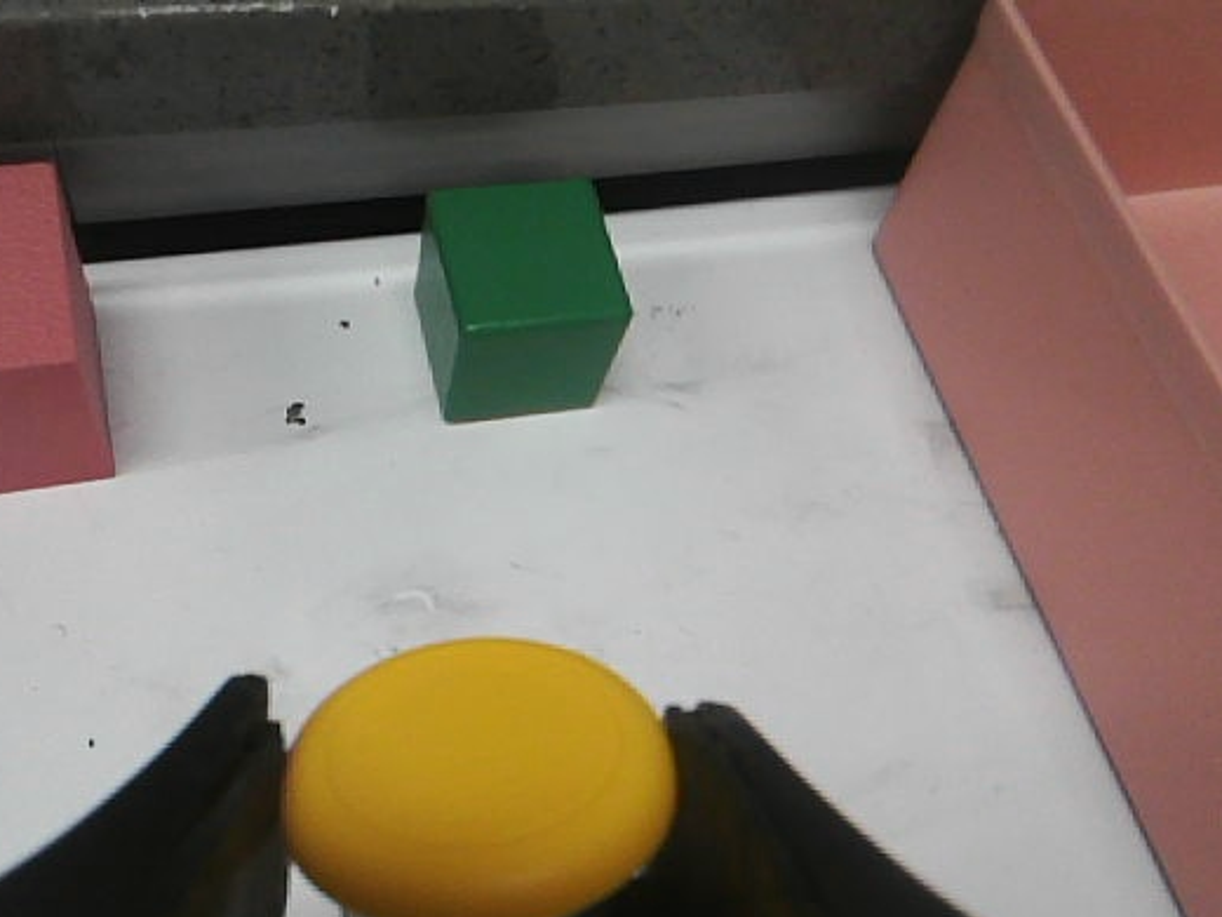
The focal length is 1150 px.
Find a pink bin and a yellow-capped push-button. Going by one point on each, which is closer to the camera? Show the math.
Pink bin: at (1063, 233), depth ≈ 30.3 cm
Yellow-capped push-button: at (482, 786), depth ≈ 10.5 cm
Compare the depths: 10.5 < 30.3
Answer: yellow-capped push-button
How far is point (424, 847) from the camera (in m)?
0.100
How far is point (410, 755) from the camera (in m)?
0.108
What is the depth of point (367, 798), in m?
0.104
